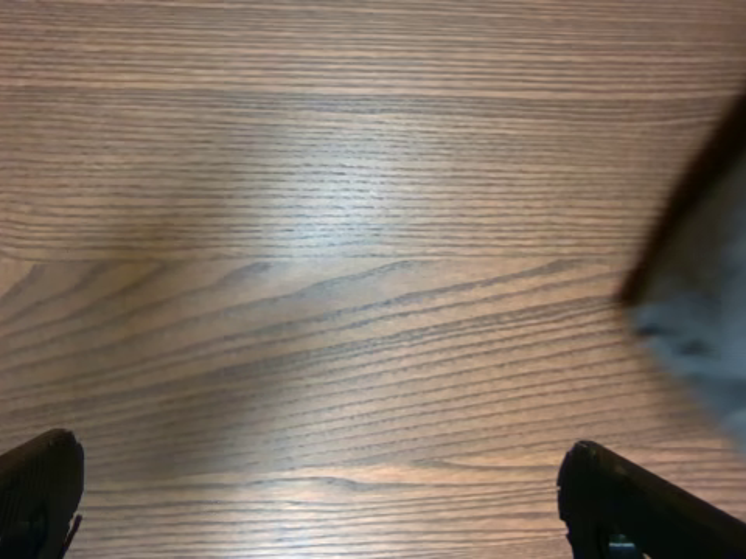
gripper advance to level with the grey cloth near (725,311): 175 mm
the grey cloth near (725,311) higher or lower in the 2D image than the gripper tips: higher
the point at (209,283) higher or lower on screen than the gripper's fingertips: higher
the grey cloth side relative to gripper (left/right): right
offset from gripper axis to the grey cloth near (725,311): right by 225 mm; down by 67 mm
